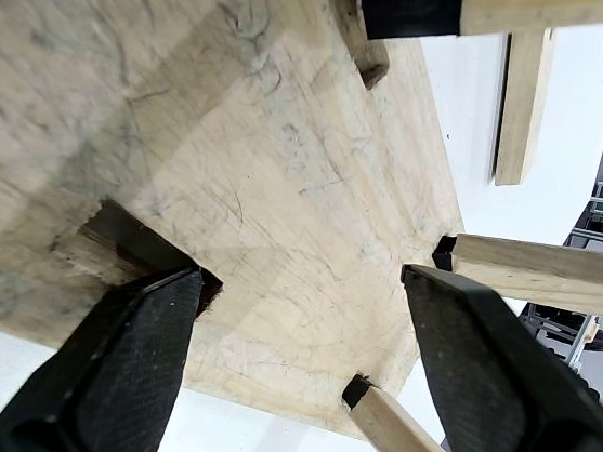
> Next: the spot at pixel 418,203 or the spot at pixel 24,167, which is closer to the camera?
The spot at pixel 24,167.
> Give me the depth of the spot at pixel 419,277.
88 mm.
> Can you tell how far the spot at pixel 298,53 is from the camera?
90 mm.
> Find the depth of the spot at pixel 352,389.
175 mm.
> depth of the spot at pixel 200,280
90 mm.
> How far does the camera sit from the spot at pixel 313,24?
90 mm.
